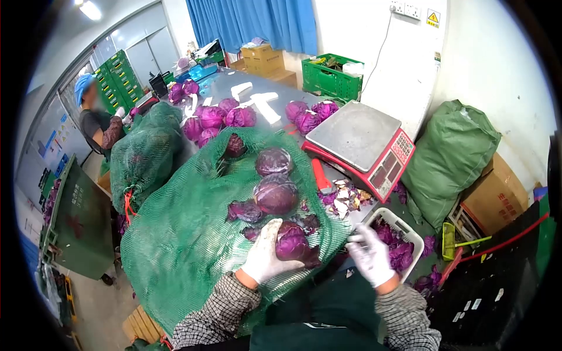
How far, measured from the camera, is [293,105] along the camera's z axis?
2.272 feet

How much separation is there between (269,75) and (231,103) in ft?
5.115

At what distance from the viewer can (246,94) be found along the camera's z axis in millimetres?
1001

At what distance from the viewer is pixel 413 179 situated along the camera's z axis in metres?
1.113

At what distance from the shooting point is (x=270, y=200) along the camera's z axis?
45.0 cm

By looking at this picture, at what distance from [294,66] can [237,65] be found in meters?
0.961

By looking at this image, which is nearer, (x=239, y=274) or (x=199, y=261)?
(x=239, y=274)

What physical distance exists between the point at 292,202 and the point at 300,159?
0.141m

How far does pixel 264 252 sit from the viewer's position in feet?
1.102

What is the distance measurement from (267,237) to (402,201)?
1398 mm

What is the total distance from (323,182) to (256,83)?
94.8 cm

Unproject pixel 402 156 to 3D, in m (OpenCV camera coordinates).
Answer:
(0.386, -0.069, 0.511)

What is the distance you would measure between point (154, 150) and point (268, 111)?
1.789 feet

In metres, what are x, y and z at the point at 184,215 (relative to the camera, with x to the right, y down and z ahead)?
(-0.306, 0.116, 0.463)

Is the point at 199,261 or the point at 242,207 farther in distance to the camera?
the point at 242,207

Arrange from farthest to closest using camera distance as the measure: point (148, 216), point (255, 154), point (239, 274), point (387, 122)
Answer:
point (255, 154), point (387, 122), point (148, 216), point (239, 274)

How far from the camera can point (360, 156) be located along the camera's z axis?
46.2 centimetres

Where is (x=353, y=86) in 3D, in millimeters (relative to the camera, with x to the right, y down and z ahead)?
(484, -673, 1144)

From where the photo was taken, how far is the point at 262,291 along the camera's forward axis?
0.387m

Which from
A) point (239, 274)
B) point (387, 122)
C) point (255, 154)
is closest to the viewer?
point (239, 274)

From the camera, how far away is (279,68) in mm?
2007

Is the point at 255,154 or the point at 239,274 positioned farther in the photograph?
the point at 255,154

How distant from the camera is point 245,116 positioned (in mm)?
677
